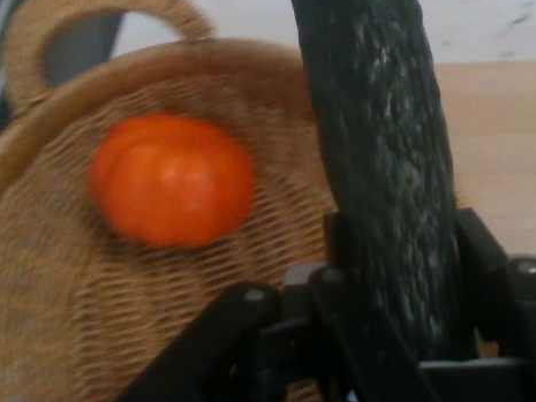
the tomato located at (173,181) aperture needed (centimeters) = 8.1
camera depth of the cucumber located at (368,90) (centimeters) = 16.2
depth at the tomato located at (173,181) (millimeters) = 318
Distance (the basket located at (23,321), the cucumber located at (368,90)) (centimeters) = 26.9
